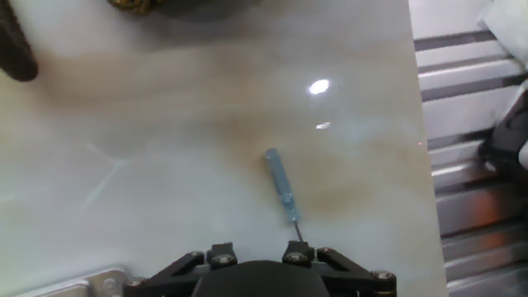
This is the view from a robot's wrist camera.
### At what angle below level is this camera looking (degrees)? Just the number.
78

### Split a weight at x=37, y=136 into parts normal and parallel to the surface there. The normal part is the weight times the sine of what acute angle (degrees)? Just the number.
90

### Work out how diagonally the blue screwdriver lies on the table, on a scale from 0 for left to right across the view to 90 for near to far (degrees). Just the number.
70

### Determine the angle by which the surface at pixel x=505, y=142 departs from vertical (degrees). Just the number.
2

